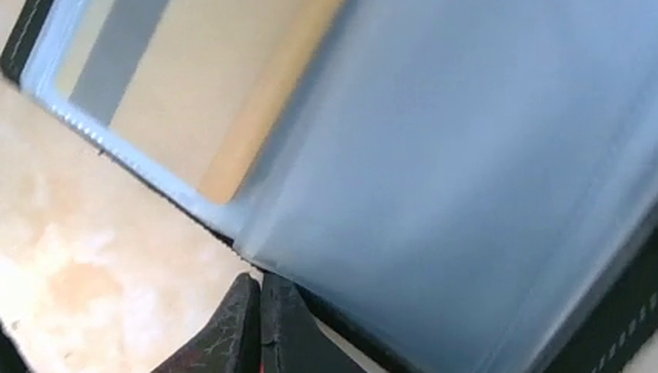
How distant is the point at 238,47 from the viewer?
141mm

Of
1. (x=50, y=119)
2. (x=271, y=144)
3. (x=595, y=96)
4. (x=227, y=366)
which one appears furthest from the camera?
(x=50, y=119)

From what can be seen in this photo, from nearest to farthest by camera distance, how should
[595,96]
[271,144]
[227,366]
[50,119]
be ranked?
1. [227,366]
2. [595,96]
3. [271,144]
4. [50,119]

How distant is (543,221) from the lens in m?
0.124

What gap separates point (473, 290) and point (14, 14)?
13.8cm

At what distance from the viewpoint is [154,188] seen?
16.0cm

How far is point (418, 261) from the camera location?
13.2cm

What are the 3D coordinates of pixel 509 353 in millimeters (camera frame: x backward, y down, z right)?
(-128, 32, 34)

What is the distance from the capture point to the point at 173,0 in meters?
0.146

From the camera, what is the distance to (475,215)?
0.128m

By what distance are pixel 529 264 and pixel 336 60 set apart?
5.4 centimetres

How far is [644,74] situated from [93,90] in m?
0.116

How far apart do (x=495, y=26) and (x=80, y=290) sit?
0.394 ft

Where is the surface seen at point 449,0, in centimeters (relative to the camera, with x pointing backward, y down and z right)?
(-12.7, -3.5, 2.2)

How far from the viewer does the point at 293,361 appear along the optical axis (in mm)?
93

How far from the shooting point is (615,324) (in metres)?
0.124

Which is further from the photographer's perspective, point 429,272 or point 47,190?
point 47,190

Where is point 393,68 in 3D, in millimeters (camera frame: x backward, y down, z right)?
(-131, -23, 12)

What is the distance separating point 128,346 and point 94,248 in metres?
0.026

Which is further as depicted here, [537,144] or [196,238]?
[196,238]

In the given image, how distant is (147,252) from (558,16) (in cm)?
10.6

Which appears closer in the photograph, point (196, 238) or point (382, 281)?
point (382, 281)

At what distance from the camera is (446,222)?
0.426 feet
